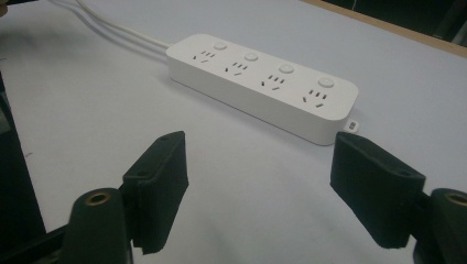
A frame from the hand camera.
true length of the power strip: 7.5 inches
